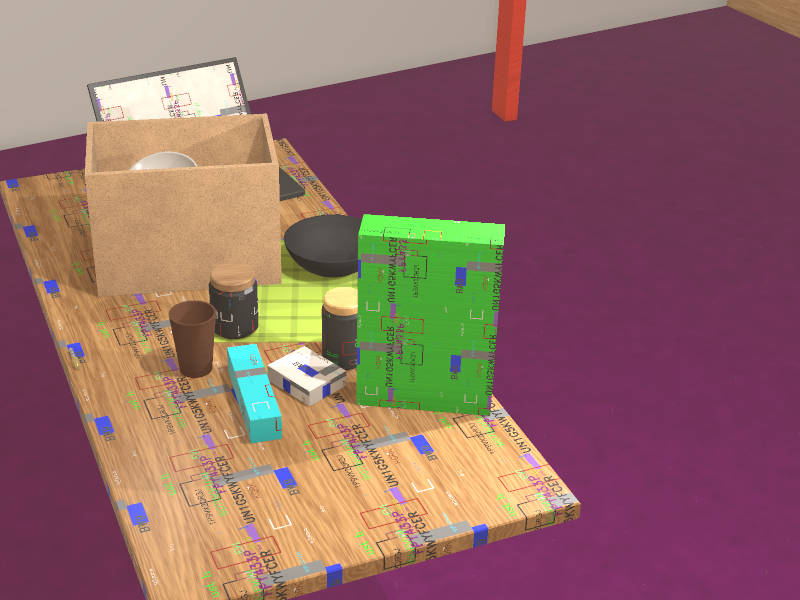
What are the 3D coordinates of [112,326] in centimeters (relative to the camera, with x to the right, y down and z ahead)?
(-45.4, 4.2, 207.1)

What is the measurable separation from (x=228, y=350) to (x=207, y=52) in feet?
9.243

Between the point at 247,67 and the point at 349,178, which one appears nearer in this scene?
the point at 349,178

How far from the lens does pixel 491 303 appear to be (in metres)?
1.798

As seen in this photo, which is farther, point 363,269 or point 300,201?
point 300,201

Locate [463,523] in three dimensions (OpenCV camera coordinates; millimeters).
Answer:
(82, 290, 1701)

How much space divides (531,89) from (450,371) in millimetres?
3204

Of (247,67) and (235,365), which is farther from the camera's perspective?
(247,67)

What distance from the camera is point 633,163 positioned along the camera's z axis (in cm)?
439.7

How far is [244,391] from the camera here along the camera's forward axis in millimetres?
1864

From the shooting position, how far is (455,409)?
6.228ft

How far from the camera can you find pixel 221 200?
209.1 centimetres

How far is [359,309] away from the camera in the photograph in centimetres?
182.5

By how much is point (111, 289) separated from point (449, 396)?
2.028 feet

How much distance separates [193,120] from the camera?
7.268 ft

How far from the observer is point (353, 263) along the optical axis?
7.086ft

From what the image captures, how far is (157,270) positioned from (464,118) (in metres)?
2.678
